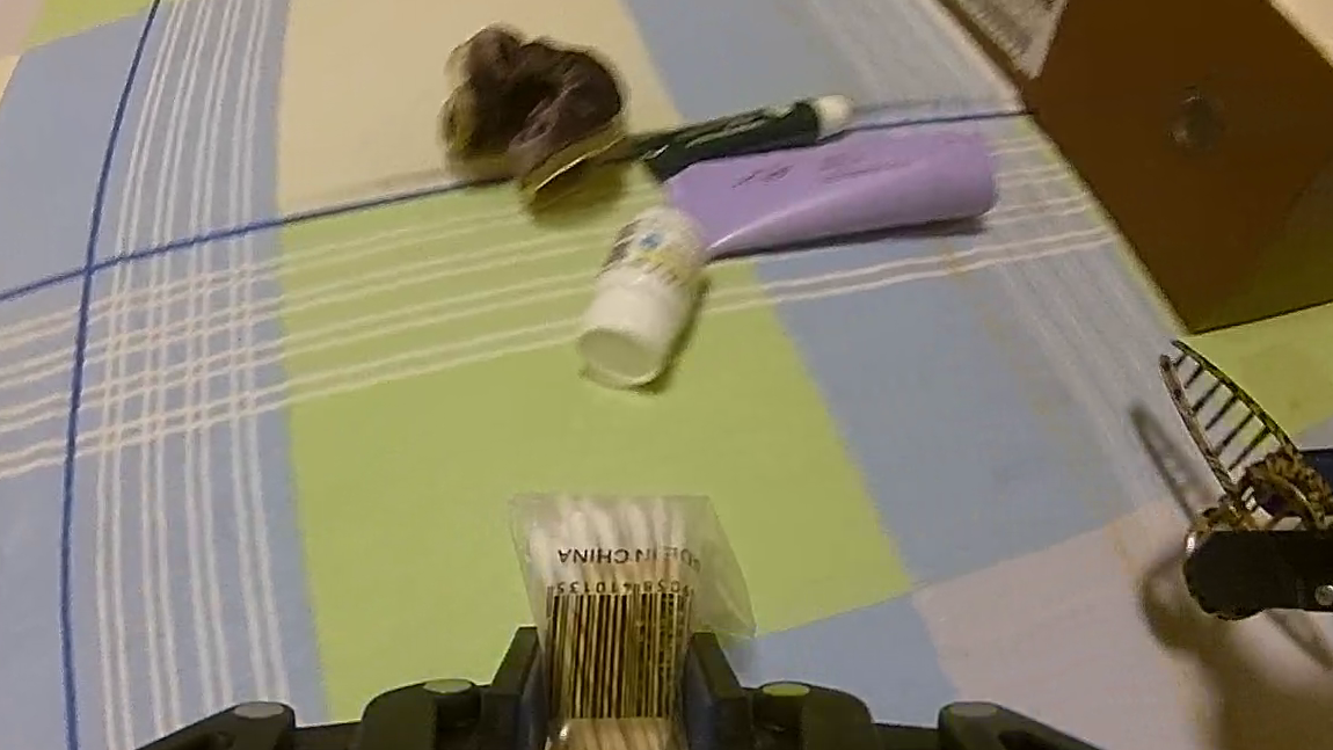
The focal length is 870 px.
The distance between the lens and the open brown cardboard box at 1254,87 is 20.2 cm.
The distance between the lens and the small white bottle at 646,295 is 22.8 cm.
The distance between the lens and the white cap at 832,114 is 29.7 cm.
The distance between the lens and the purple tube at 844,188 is 26.5 cm.
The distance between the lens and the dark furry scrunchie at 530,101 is 26.5 cm.
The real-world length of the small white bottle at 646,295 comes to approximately 5.4 cm.
